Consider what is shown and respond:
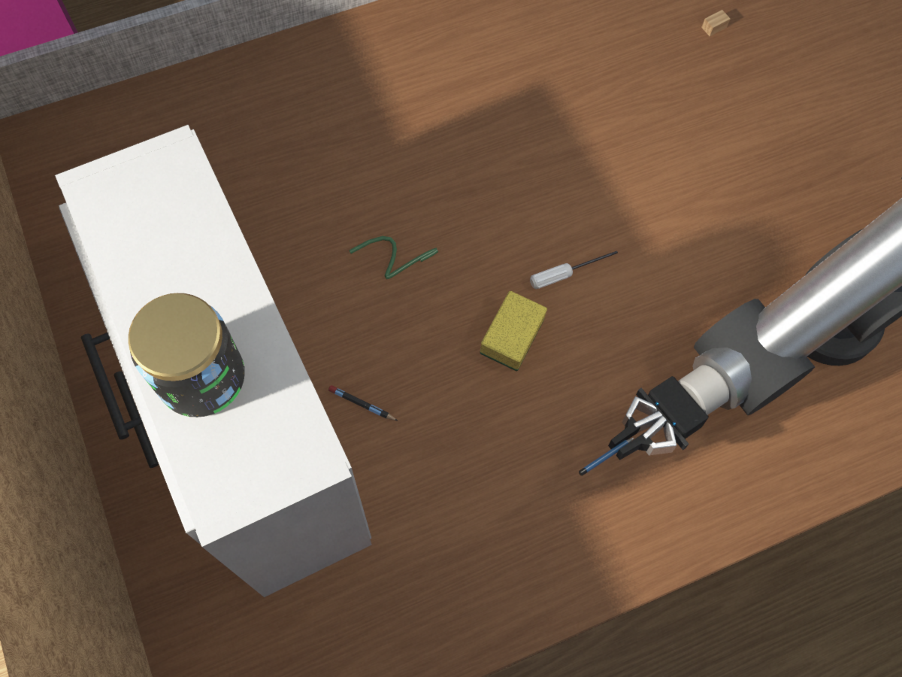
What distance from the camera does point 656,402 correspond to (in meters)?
1.233

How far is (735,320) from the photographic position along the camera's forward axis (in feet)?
4.095

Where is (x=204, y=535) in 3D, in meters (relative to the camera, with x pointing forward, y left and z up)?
(0.901, 0.235, -0.187)

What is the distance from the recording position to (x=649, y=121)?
1541 millimetres

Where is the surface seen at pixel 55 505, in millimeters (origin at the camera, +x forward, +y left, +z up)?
(1069, 446, -188)

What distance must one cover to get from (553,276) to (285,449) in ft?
1.973

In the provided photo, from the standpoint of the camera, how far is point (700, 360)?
126.8 cm

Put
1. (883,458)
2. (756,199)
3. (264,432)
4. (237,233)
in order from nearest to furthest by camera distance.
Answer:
1. (264,432)
2. (237,233)
3. (883,458)
4. (756,199)

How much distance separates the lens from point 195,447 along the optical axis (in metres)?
0.934

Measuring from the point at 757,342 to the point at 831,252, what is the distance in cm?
16.5

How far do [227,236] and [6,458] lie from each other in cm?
31.9

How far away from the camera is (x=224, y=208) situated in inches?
40.80

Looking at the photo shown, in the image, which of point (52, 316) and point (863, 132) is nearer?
point (52, 316)

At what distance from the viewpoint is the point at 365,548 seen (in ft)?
4.165

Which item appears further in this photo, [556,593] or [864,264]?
[556,593]

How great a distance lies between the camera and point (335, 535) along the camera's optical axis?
1123 mm

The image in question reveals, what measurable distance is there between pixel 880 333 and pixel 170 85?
1.164 metres

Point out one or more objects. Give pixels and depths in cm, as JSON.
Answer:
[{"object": "screwdriver", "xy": [559, 273], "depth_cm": 140.8}, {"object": "pen", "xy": [603, 457], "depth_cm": 120.5}]
